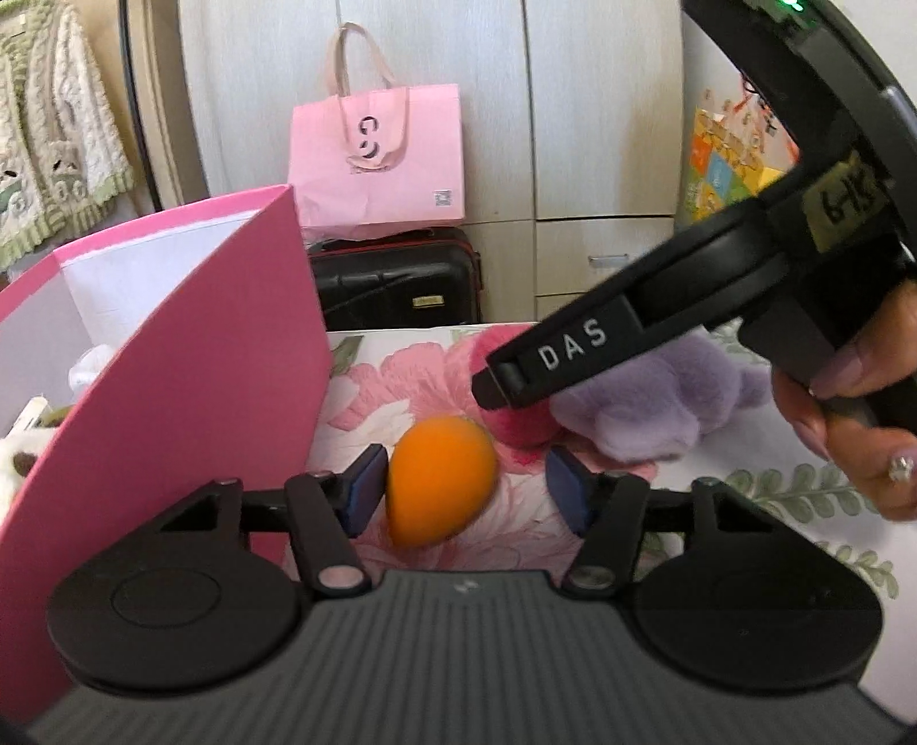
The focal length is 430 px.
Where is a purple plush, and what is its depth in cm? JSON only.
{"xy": [676, 402], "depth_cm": 15.9}
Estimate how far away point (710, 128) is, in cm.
53.1
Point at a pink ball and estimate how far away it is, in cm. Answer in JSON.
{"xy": [516, 424], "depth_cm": 17.5}
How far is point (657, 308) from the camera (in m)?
0.091
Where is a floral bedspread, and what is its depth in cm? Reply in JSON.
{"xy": [774, 492], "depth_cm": 14.9}
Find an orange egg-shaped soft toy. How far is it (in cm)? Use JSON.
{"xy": [439, 478], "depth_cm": 14.4}
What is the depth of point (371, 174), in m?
0.679
